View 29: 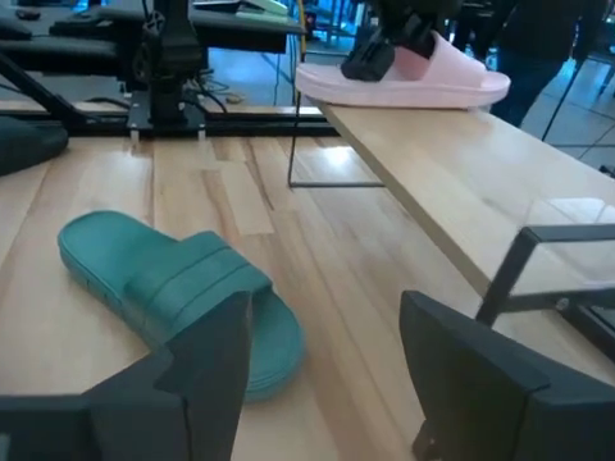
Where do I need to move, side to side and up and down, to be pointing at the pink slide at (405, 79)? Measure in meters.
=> 0.11m right; 0.05m up
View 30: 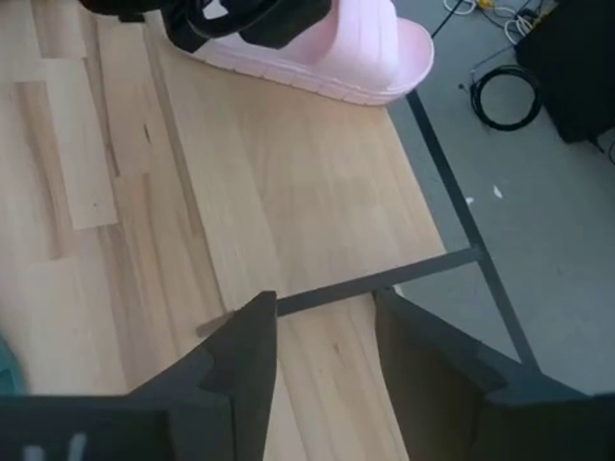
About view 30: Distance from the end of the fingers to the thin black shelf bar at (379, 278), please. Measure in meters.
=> roughly 0.23m
